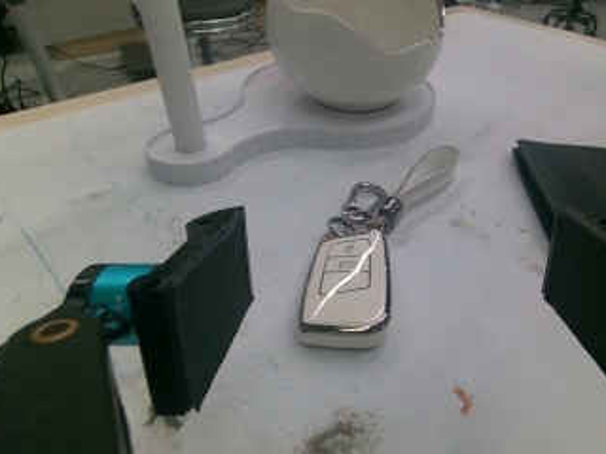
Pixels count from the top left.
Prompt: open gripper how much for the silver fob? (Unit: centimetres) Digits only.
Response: 3.8

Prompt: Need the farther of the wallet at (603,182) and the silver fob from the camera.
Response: wallet

